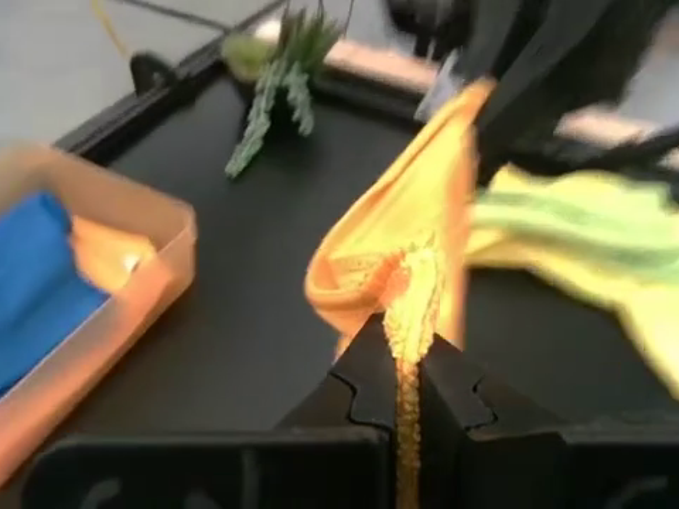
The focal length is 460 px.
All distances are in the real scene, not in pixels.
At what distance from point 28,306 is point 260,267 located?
0.171 metres

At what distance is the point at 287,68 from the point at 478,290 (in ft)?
1.030

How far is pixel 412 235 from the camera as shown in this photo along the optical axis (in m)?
0.120

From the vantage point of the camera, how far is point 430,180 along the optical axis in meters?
0.136

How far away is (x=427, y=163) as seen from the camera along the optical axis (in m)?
0.143

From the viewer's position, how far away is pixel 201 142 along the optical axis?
20.44 inches

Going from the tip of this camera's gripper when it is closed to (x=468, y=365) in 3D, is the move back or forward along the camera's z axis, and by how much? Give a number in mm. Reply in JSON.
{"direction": "back", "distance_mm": 32}

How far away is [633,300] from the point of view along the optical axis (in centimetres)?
38.9

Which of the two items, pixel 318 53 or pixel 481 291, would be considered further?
pixel 318 53

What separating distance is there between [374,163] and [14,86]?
2.202 m

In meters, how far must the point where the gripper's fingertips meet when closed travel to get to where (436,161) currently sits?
0.061

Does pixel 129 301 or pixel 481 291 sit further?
pixel 481 291

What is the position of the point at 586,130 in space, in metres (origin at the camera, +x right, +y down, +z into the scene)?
(0.310, -0.156, 0.565)

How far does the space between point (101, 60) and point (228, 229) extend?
229.6 cm

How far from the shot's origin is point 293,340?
0.359 m

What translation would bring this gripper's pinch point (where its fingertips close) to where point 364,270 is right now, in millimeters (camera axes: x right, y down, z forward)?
(-7, -16, 12)

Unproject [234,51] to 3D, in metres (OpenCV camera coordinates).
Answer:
(-0.117, -0.226, 0.513)

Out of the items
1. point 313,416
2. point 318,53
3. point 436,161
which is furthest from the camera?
point 318,53

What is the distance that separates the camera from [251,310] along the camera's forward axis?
37.5cm

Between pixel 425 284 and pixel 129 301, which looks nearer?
pixel 425 284

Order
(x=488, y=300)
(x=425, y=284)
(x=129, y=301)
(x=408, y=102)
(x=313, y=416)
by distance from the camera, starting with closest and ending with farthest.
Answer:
(x=313, y=416) → (x=425, y=284) → (x=129, y=301) → (x=488, y=300) → (x=408, y=102)

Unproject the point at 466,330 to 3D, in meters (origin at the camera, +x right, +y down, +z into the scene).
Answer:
(0.105, 0.063, 0.376)

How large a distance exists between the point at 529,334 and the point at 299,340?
0.191 meters

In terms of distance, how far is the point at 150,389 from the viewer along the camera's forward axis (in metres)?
0.325

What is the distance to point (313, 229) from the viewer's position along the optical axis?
1.446 ft

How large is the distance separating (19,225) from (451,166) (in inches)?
13.91

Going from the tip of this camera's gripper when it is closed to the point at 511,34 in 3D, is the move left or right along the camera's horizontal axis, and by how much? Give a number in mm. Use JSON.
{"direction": "right", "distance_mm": 52}
